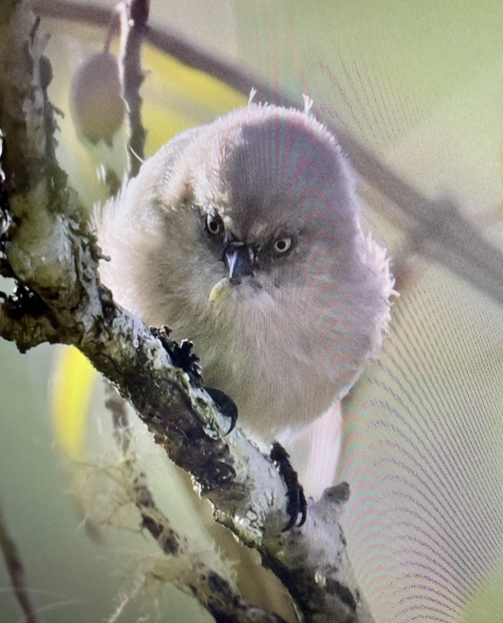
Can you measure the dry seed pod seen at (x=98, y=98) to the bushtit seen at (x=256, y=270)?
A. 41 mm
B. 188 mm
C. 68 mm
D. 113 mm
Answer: A. 41 mm
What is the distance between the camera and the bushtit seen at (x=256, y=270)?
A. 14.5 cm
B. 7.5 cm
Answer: A. 14.5 cm
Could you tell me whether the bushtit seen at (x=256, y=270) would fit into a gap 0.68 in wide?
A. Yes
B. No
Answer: B. No
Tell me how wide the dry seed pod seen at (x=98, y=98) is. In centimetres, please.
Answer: 0.9 cm
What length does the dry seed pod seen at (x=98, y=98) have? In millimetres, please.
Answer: 15 mm
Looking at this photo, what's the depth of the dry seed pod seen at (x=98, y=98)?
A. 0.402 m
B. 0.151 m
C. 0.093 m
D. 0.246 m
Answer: B. 0.151 m
